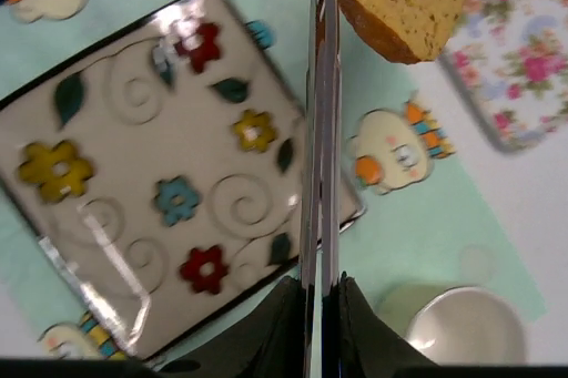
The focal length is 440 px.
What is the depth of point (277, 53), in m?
0.35
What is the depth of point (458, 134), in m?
0.37
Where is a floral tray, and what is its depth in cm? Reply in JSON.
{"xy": [149, 159], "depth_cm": 32.8}
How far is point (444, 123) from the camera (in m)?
0.37
